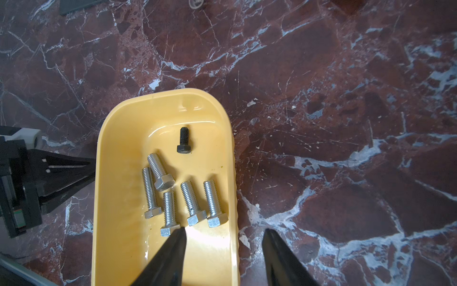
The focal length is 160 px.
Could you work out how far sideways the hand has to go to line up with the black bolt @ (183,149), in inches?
2 inches left
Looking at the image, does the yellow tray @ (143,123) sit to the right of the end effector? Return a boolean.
false
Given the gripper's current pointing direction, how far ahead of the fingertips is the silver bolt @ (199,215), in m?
0.07 meters
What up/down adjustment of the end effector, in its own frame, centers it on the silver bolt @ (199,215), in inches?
3 inches down
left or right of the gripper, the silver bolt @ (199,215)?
left
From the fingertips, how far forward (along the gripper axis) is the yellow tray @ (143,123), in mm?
150 millimeters
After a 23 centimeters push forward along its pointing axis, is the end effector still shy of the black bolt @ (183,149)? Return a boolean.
false
